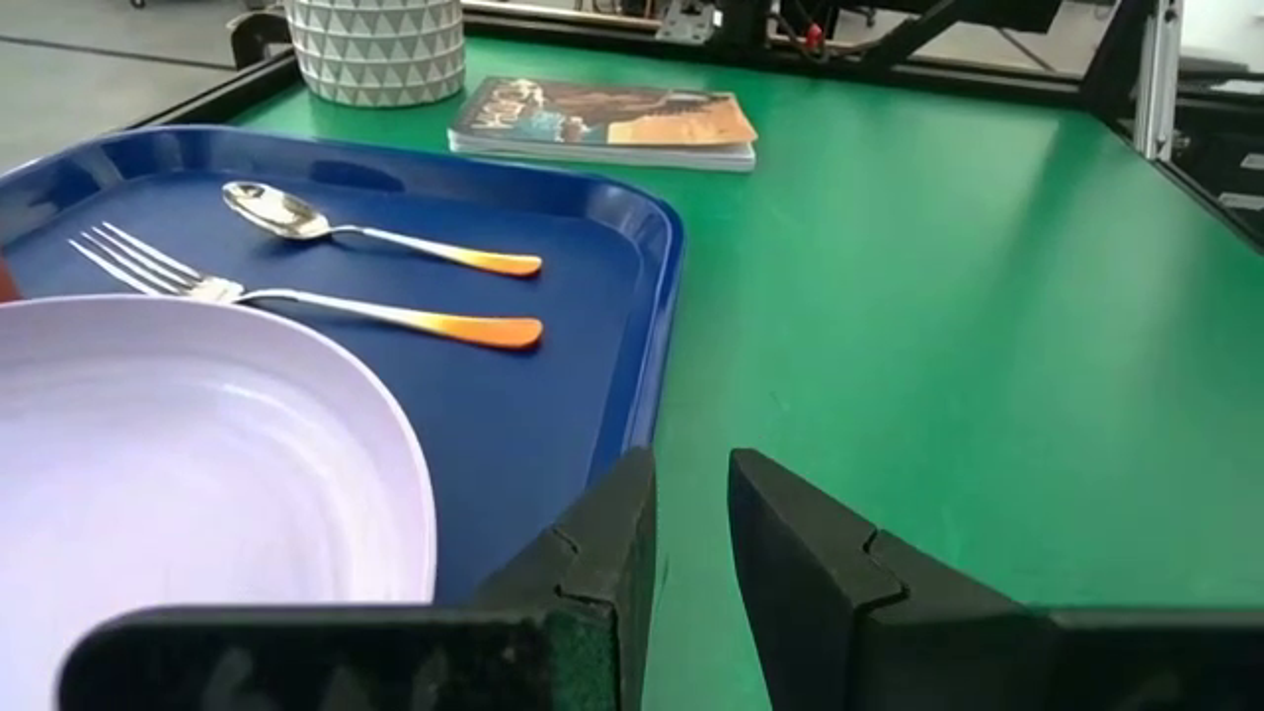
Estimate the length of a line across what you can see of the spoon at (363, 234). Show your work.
True size ≈ 19.6 cm
Opposite edges: (224, 198), (520, 276)
Size in pixels = √((520 - 224)² + (276 - 198)²) = 306 px
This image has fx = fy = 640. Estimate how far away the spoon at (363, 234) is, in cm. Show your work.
Distance = focal length × true size / size in pixels = 640 × 19.6 / 306 = 41.0 cm
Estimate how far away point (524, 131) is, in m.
0.593
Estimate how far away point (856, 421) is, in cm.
35.2
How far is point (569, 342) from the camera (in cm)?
37.1
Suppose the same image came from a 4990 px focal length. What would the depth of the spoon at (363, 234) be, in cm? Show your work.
Distance = focal length × true size / size in pixels = 4990 × 19.6 / 306 = 319.6 cm
